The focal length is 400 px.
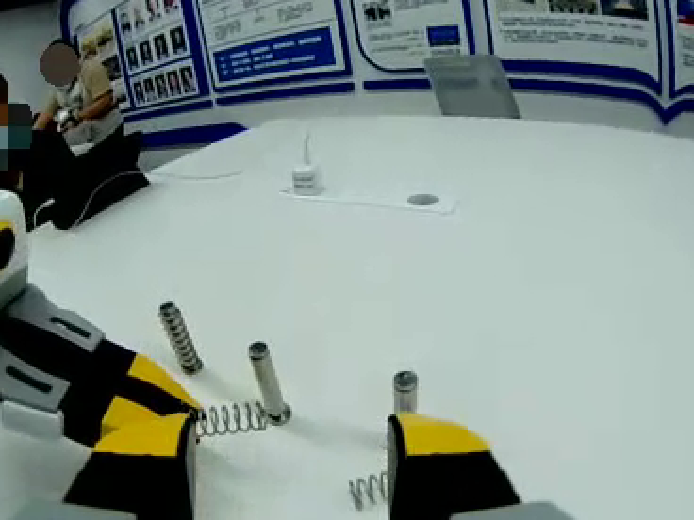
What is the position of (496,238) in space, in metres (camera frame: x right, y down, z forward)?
(0.159, -0.021, 0.398)

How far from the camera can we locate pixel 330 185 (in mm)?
595

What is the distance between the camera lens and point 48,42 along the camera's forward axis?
314.8 centimetres

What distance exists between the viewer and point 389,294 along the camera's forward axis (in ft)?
1.104

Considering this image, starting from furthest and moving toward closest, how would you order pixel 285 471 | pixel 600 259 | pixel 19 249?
1. pixel 600 259
2. pixel 285 471
3. pixel 19 249

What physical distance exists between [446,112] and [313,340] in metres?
1.204

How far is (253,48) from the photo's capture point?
240.6 centimetres

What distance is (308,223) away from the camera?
0.486m

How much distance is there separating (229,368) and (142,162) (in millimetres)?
4167

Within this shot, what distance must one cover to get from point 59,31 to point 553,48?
16.619ft

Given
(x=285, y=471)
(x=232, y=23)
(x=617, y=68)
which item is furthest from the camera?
(x=232, y=23)

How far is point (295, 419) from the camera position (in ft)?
0.755

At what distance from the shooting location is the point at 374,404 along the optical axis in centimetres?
23.6

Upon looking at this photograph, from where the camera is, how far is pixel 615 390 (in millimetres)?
206

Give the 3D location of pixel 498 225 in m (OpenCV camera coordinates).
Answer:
(0.172, -0.037, 0.424)

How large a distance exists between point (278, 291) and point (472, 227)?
0.225 m

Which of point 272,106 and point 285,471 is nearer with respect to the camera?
point 285,471

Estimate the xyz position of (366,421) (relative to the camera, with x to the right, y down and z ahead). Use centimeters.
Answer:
(1.4, 9.7, 22.5)

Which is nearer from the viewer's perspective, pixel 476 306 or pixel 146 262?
pixel 476 306

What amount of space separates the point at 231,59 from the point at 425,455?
3.007 meters

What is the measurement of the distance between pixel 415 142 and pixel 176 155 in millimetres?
3201

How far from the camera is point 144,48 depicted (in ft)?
9.255
